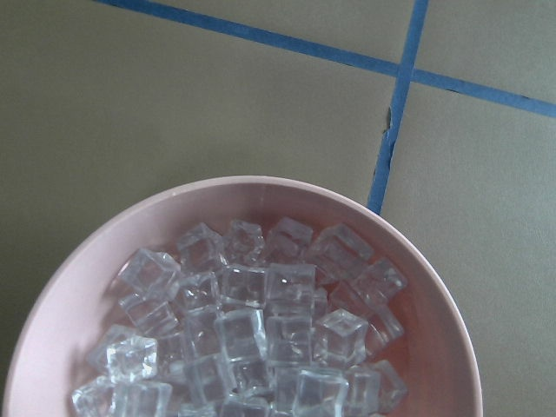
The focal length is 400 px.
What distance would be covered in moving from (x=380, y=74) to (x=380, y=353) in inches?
7.45

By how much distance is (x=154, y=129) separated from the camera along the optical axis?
0.919 feet

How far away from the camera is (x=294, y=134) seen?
282 mm

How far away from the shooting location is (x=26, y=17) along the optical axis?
28.6 centimetres

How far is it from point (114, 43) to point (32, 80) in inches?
2.45

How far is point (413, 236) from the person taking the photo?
0.278 meters

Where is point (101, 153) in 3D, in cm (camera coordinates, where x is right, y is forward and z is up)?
(-12.3, 27.8, 3.7)

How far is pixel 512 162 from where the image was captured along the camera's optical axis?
0.934 ft

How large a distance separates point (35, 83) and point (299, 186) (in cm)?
22.2

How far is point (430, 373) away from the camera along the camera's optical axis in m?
0.203

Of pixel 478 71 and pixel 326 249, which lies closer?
pixel 326 249

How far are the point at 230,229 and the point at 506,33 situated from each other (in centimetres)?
25.0

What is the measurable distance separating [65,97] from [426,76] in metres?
0.256

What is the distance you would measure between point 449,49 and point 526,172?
104 mm

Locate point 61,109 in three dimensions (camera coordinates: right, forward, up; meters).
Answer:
(-0.152, 0.280, 0.069)

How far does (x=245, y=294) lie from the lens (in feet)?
0.707

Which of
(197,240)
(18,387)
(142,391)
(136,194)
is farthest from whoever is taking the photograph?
(136,194)

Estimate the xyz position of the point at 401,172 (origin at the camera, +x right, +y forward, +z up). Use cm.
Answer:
(8.6, 28.1, 2.4)

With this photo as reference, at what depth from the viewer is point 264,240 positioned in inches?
8.89

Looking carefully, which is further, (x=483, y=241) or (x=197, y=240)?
(x=483, y=241)

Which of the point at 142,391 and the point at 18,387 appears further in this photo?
the point at 142,391

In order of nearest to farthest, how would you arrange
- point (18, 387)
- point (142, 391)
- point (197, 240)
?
point (18, 387) → point (142, 391) → point (197, 240)

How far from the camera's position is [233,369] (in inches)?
8.12
